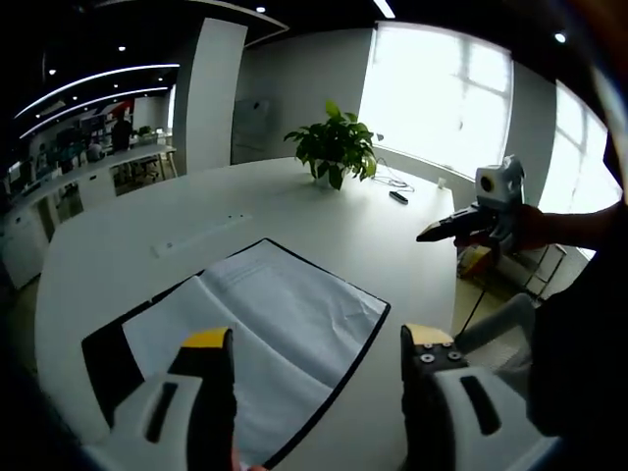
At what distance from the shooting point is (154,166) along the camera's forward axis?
291.2cm

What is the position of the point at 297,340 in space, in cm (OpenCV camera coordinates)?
(-2.6, 14.5, 26.1)

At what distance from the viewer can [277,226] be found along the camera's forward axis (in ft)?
1.78

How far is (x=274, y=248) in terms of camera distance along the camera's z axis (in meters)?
0.45

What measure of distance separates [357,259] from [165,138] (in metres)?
5.33

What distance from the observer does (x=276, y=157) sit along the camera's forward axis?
9.755 feet

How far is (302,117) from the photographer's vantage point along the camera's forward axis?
251.0cm

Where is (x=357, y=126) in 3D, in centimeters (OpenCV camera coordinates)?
(17.1, -45.5, 76.2)

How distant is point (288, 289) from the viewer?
343 millimetres

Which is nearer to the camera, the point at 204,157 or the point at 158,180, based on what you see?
the point at 204,157

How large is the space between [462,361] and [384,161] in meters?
2.43

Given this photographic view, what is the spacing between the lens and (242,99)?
2848mm

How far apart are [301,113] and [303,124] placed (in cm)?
16.7

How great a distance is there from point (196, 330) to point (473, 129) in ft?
8.60

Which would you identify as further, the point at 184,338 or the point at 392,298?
the point at 392,298

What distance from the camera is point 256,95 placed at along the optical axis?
106.60 inches

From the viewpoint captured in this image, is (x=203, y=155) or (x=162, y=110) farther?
(x=162, y=110)
